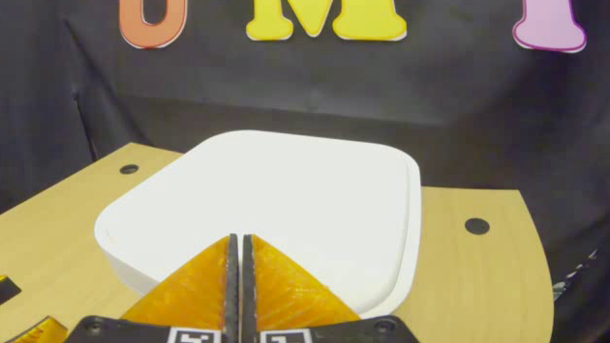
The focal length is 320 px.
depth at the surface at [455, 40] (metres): 0.475
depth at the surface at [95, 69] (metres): 0.813
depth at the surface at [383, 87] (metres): 0.581
